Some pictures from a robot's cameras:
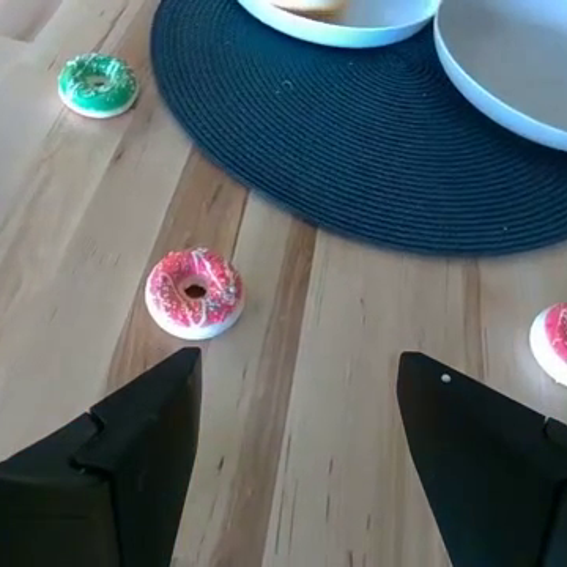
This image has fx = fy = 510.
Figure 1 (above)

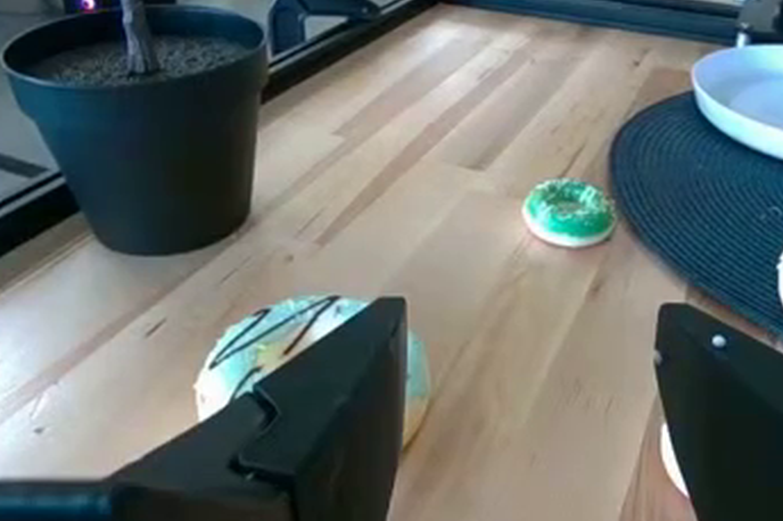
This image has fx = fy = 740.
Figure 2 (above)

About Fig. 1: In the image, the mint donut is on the left.
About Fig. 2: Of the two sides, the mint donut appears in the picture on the right.
